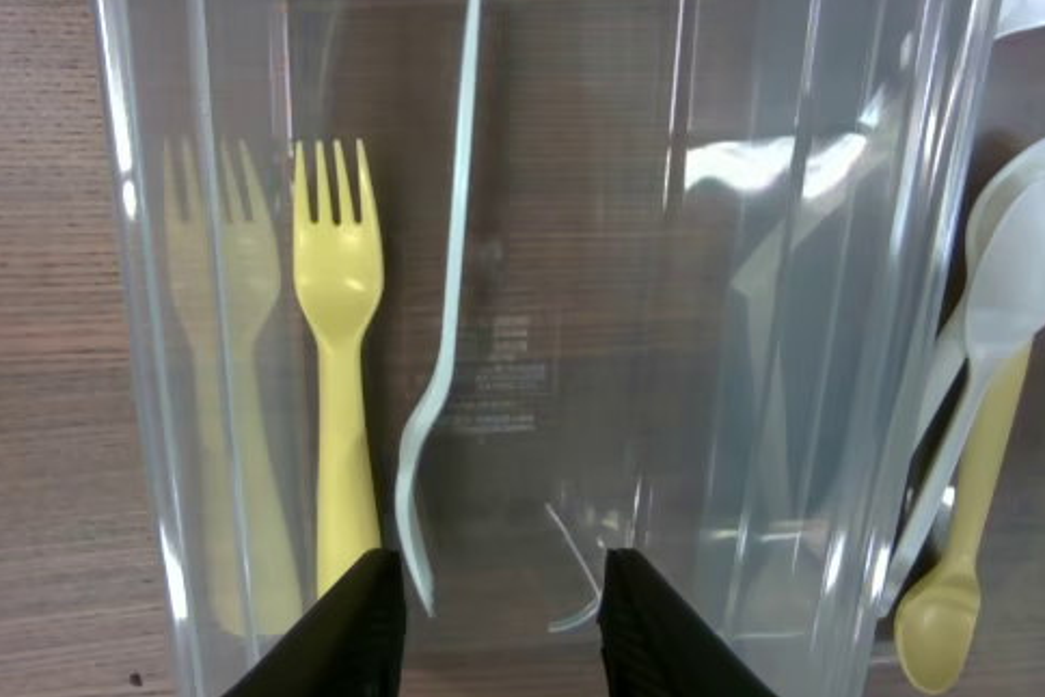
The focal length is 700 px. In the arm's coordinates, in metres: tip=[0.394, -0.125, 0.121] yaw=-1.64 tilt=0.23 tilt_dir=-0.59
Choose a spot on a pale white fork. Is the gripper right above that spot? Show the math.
Pale white fork: at (445, 313)
Spot straight below the gripper: (458, 337)
Gap right in the image ~ -0.004 m
Gap up in the image ~ 0.007 m
Image right, in the arm's axes = (cos(yaw), sin(yaw)) = (cos(-1.64), sin(-1.64)) = (-0.069, -0.998)
Image up, in the arm's axes = (-sin(yaw), cos(yaw)) = (0.998, -0.069)
Move = gap right * image right + gap up * image up = -0.004 * (-0.069, -0.998) + 0.007 * (0.998, -0.069) = (0.007, 0.004) m
Target = tip + move = (0.394, -0.125) + (0.007, 0.004) = (0.401, -0.121) m
Distance to move = sqrt(0.007**2 + 0.004**2) = 0.008 m
Lined up (within 0.02 m)? 0.008 < 0.02, so yes
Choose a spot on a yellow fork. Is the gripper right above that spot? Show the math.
Yellow fork: at (331, 354)
Spot straight below the gripper: (458, 337)
Gap right in the image ~ -0.038 m
Gap up in the image ~ -0.002 m
Image right, in the arm's axes = (cos(yaw), sin(yaw)) = (cos(-1.64), sin(-1.64)) = (-0.069, -0.998)
Image up, in the arm's axes = (-sin(yaw), cos(yaw)) = (0.998, -0.069)
Move = gap right * image right + gap up * image up = -0.038 * (-0.069, -0.998) + (-0.002) * (0.998, -0.069) = (0.001, 0.038) m
Target = tip + move = (0.394, -0.125) + (0.001, 0.038) = (0.395, -0.087) m
Distance to move = sqrt(0.001**2 + 0.038**2) = 0.038 m
Lined up (within 0.02 m)? 0.038 >= 0.02, so no
